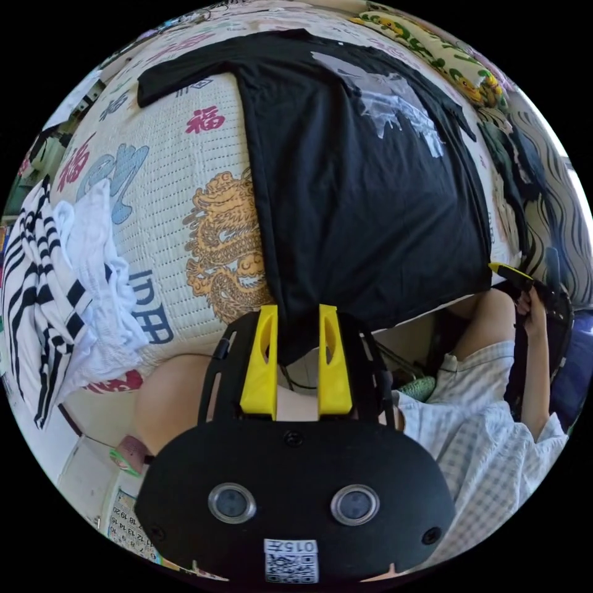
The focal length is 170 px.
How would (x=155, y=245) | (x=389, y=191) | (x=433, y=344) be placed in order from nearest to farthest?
(x=155, y=245)
(x=389, y=191)
(x=433, y=344)

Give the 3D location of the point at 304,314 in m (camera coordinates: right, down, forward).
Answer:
(0.004, 0.013, 0.189)

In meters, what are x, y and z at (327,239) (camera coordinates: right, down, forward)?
(0.029, -0.067, 0.179)

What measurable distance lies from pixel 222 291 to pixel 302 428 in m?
0.159

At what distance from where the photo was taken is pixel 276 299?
17.9 cm

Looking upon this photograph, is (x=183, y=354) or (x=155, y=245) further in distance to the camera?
(x=183, y=354)

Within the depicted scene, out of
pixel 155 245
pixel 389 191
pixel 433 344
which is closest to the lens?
pixel 155 245

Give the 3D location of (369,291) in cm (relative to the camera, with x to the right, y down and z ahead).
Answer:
(8.4, -1.3, 20.3)

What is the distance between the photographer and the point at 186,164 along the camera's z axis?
13.2cm

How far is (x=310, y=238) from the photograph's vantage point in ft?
0.570

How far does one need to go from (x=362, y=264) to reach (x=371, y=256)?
0.016 metres

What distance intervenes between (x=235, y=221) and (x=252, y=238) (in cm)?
2.6

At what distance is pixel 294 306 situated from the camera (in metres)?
0.185

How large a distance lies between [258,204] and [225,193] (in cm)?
4.0

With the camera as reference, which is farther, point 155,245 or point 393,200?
point 393,200

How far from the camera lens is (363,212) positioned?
18.1cm

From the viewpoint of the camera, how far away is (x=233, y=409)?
0.187ft

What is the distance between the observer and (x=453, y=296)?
25.4 centimetres

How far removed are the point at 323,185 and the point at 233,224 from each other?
107 millimetres

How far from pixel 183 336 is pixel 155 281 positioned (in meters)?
0.072

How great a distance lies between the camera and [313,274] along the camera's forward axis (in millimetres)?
182

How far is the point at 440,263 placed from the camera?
0.222 metres

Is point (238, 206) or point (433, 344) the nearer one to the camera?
point (238, 206)
